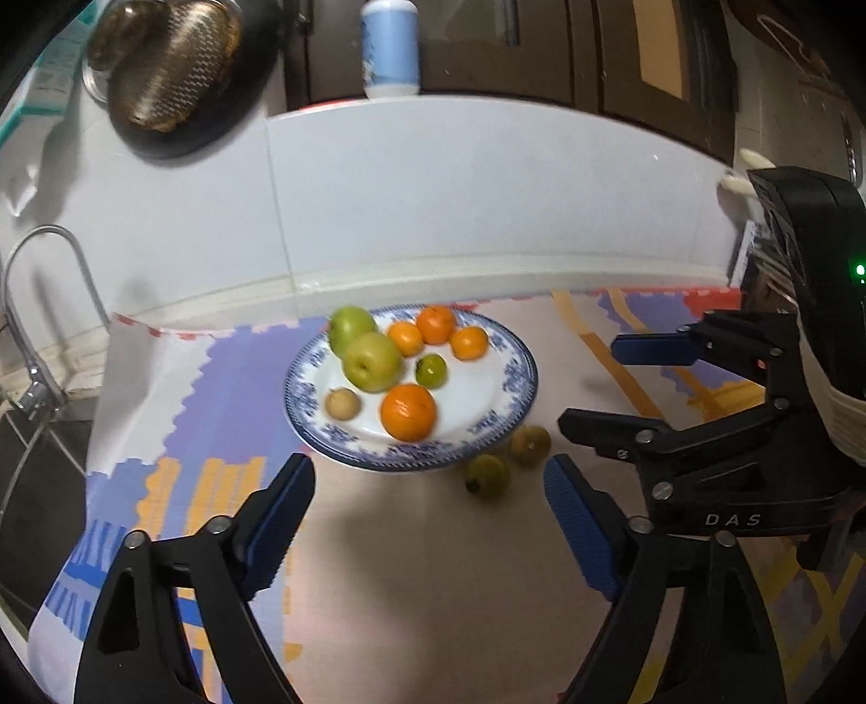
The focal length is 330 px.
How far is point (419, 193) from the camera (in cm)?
31.6
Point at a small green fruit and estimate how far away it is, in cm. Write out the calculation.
Location: (488, 475)
Opposite edges: (487, 454), (487, 499)
Size in pixels = 499 − 454 = 45 px
True size ≈ 2.7 cm
Distance = focal length × true size / size in pixels = 330 × 2.7 / 45 = 19.8 cm
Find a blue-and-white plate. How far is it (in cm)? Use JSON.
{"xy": [488, 394], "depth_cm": 26.8}
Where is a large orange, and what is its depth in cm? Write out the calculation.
Location: (407, 411)
Opposite edges: (397, 439), (419, 385)
Size in pixels = √((419 − 397)² + (439 − 385)²) = 58 px
True size ≈ 4.0 cm
Distance = focal length × true size / size in pixels = 330 × 4.0 / 58 = 22.8 cm
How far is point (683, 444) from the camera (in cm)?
8.5
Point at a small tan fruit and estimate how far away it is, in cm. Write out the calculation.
Location: (341, 404)
Opposite edges: (325, 404), (361, 404)
Size in pixels = 361 − 325 = 36 px
True size ≈ 2.8 cm
Distance = focal length × true size / size in pixels = 330 × 2.8 / 36 = 25.7 cm
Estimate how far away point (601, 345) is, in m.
0.33
